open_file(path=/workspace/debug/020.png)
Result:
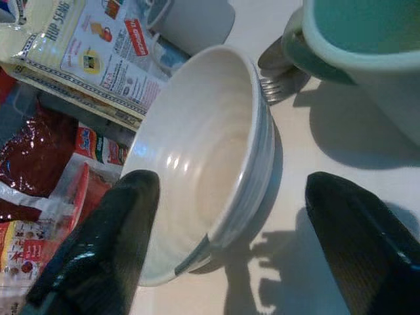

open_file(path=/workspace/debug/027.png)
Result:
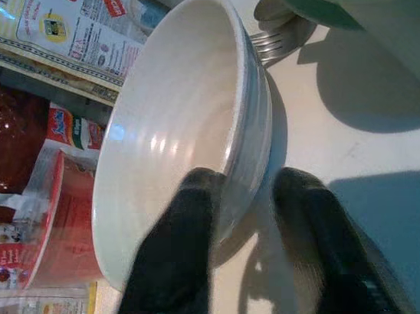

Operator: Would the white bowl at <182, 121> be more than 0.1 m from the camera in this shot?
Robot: Yes.
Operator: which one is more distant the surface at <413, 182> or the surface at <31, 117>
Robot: The surface at <31, 117>.
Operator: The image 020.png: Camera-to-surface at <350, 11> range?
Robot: 0.106 m.
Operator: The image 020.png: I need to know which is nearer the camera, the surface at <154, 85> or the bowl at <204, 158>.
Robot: The bowl at <204, 158>.
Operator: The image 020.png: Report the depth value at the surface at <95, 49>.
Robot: 0.298 m.
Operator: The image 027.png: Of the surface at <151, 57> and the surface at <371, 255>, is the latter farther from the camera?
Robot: No.
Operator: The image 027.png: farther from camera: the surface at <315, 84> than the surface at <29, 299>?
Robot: No.
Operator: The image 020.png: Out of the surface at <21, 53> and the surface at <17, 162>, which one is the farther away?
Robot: The surface at <17, 162>.
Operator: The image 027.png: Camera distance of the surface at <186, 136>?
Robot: 0.239 m.
